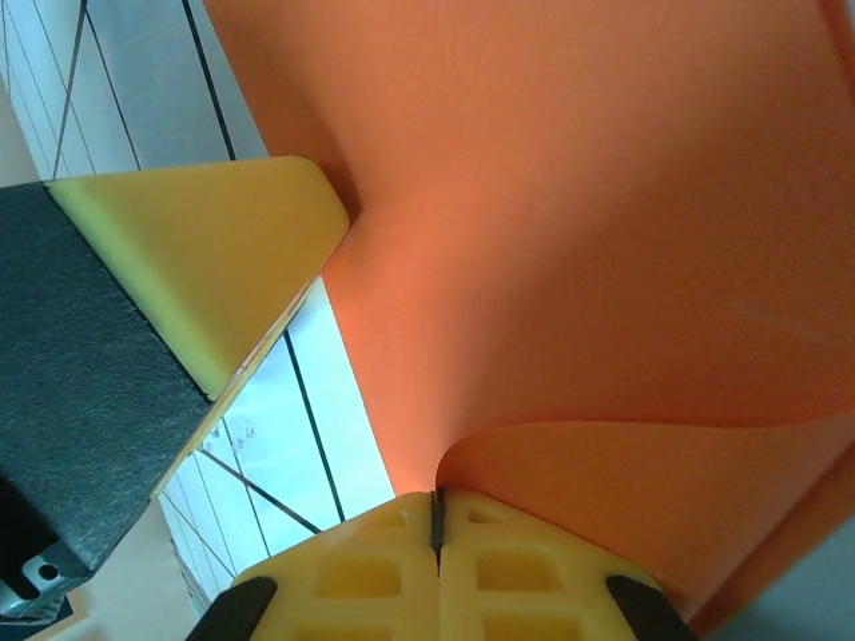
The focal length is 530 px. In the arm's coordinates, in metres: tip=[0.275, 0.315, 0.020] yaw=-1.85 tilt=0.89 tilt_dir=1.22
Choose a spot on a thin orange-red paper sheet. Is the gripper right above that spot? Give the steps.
Thin orange-red paper sheet: at (601, 190)
Going straight down, the gripper lands at: (470, 501)
Offset right in the image: about 0.021 m
Offset up in the image: about 0.059 m
Image right, in the arm's axes = (cos(yaw), sin(yaw)) = (cos(-1.85), sin(-1.85)) = (-0.276, -0.961)
Image up, in the arm's axes = (-sin(yaw), cos(yaw)) = (0.961, -0.276)
Move = offset right * image right + offset up * image up = 0.021 * (-0.276, -0.961) + 0.059 * (0.961, -0.276) = (0.051, -0.036) m
New position = tip + move = (0.275, 0.315) + (0.051, -0.036) = (0.326, 0.279) m
Length of the move = sqrt(0.051^2 + (-0.036)^2) = 0.062 m
Lined up (within 0.02 m)? 0.062 >= 0.02, so no
